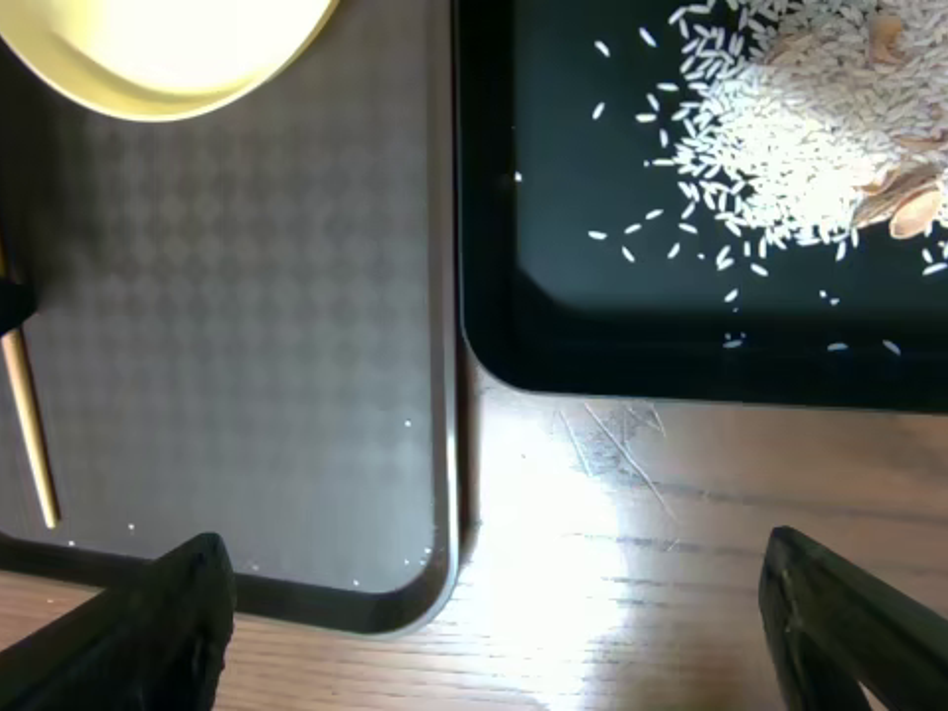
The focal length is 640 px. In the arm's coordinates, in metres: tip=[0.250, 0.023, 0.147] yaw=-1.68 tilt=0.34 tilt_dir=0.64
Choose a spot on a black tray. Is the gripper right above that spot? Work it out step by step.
Black tray: at (589, 324)
Spot straight below the gripper: (574, 394)
Gap right in the image: about 0.001 m
Gap up in the image: about 0.019 m
Image right, in the arm's axes = (cos(yaw), sin(yaw)) = (cos(-1.68), sin(-1.68)) = (-0.109, -0.994)
Image up, in the arm's axes = (-sin(yaw), cos(yaw)) = (0.994, -0.109)
Move = gap right * image right + gap up * image up = 0.001 * (-0.109, -0.994) + 0.019 * (0.994, -0.109) = (0.019, -0.003) m
New position = tip + move = (0.250, 0.023) + (0.019, -0.003) = (0.269, 0.020) m
Length of the move = sqrt(0.019^2 + (-0.003)^2) = 0.019 m
Lined up (within 0.02 m)? 0.019 < 0.02, so yes
